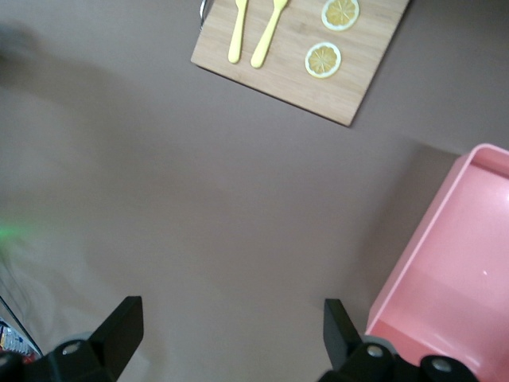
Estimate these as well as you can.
the wooden cutting board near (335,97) depth (from camera): 51.6 centimeters
fingertip-to-wooden cutting board lateral offset: right: 14.6 centimeters
Vertical TCP aim correction toward the wooden cutting board (wrist cam): up
